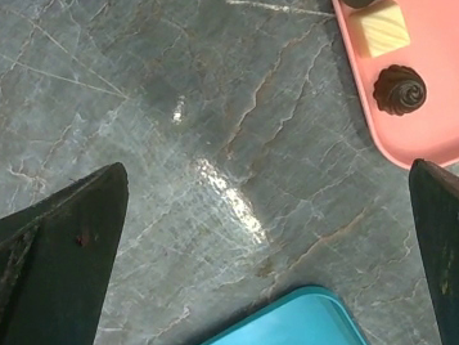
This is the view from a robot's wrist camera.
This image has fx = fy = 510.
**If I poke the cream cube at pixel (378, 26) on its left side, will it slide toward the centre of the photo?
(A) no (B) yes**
A

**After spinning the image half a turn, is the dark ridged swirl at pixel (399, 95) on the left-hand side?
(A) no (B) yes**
B

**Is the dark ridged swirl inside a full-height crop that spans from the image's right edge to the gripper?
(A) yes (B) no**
A

